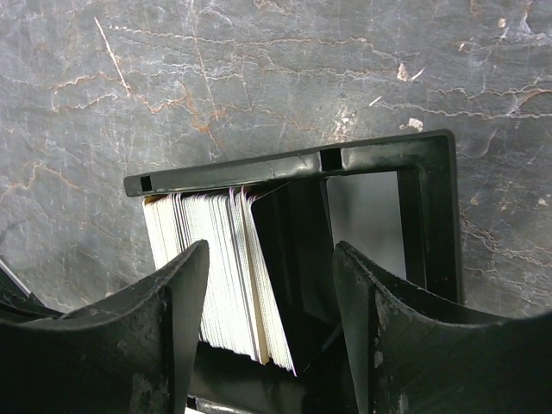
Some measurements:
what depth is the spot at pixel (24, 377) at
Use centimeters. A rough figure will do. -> Roughly 4 cm
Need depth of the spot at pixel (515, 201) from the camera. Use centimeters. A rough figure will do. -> Roughly 15 cm
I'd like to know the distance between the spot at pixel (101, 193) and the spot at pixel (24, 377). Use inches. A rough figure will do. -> Roughly 11 in
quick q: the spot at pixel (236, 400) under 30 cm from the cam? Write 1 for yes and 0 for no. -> 1
